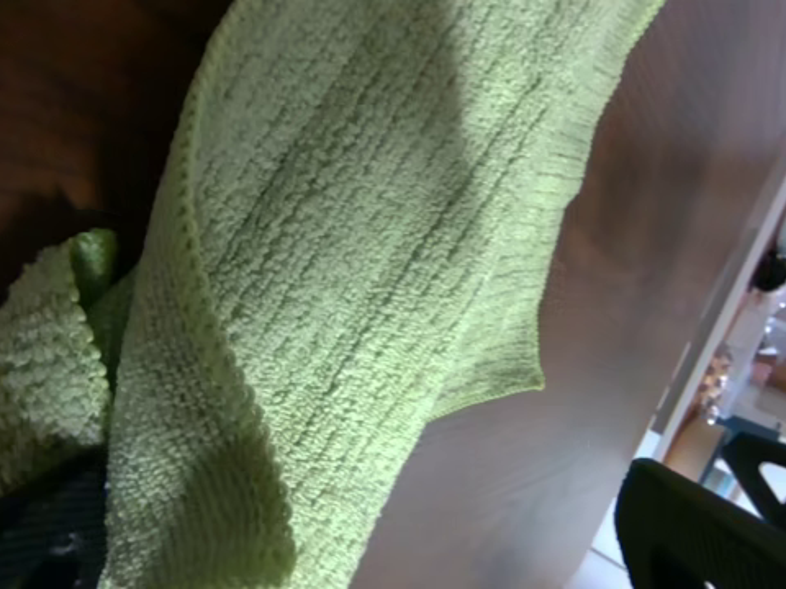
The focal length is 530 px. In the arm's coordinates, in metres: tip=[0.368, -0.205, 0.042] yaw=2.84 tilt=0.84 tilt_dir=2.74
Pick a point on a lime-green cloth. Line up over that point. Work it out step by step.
Lime-green cloth: pixel (336, 280)
Spot straight below the gripper: (192, 359)
Gap right in the image ≈ 0.028 m
Gap up in the image ≈ 0.017 m
Image right, in the arm's axes = (cos(yaw), sin(yaw)) = (cos(2.84), sin(2.84)) = (-0.955, 0.297)
Image up, in the arm's axes = (-sin(yaw), cos(yaw)) = (-0.297, -0.955)
Move = gap right × image right + gap up × image up = 0.028 × (-0.955, 0.297) + 0.017 × (-0.297, -0.955) = (-0.032, -0.008) m
Target = tip + move = (0.368, -0.205) + (-0.032, -0.008) = (0.336, -0.213) m
Distance to move = √((-0.032)² + (-0.008)²) = 0.033 m
Lined up before moving (within 0.02 m)? 0.033 ≥ 0.02, so no
